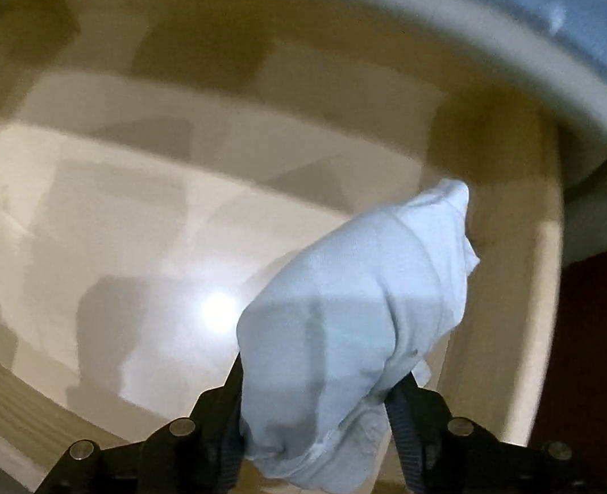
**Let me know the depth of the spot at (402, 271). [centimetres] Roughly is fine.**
It's about 9 cm away.

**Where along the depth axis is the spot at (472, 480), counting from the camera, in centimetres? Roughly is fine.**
It's about 5 cm away.

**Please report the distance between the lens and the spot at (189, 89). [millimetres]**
The camera is 219 mm from the spot at (189, 89).

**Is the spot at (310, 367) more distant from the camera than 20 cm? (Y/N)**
N

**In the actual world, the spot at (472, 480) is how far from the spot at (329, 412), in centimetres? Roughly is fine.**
~4 cm

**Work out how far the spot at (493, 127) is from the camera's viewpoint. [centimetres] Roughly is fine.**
22 cm, roughly.

